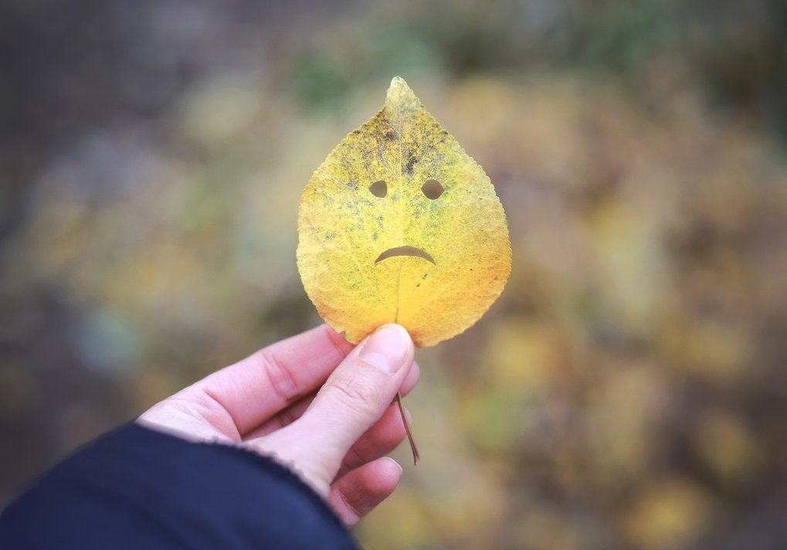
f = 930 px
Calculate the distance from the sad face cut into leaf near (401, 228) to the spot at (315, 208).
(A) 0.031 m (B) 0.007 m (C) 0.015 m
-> A
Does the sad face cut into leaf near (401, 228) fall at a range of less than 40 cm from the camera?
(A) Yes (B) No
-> A
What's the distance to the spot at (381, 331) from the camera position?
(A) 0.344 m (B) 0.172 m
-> A
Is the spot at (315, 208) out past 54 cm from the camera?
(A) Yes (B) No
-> B
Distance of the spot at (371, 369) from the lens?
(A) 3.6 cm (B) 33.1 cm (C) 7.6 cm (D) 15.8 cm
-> B
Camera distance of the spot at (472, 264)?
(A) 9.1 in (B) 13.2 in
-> B
